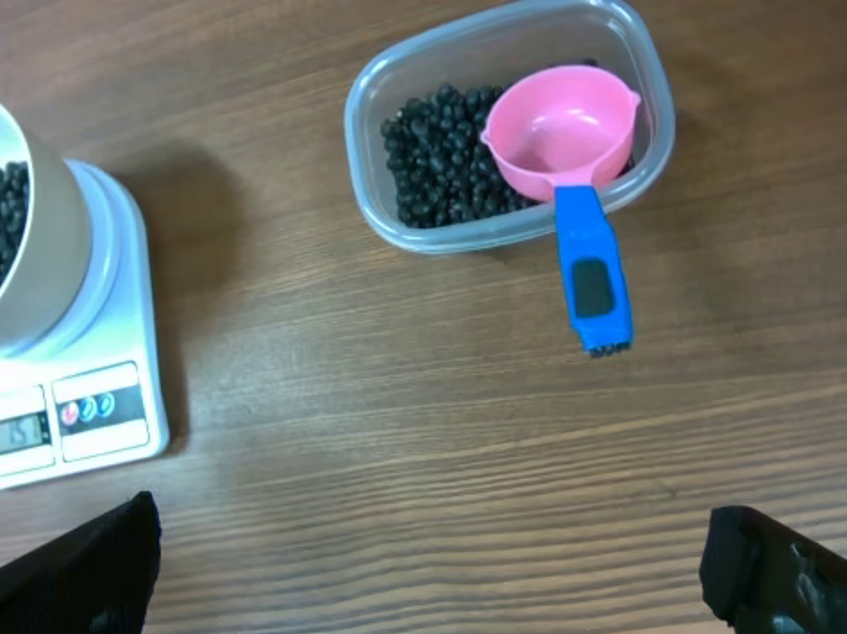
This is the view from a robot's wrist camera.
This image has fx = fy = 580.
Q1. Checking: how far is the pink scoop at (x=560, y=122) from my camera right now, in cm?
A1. From the lens, the pink scoop at (x=560, y=122) is about 31.9 cm away.

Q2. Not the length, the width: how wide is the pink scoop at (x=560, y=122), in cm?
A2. In reality, the pink scoop at (x=560, y=122) is 7.4 cm wide.

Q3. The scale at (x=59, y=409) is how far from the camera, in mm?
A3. The camera sees the scale at (x=59, y=409) at a depth of 378 mm.

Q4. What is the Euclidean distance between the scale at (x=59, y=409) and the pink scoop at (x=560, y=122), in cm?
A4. distance from the scale at (x=59, y=409) to the pink scoop at (x=560, y=122) is roughly 36.3 cm

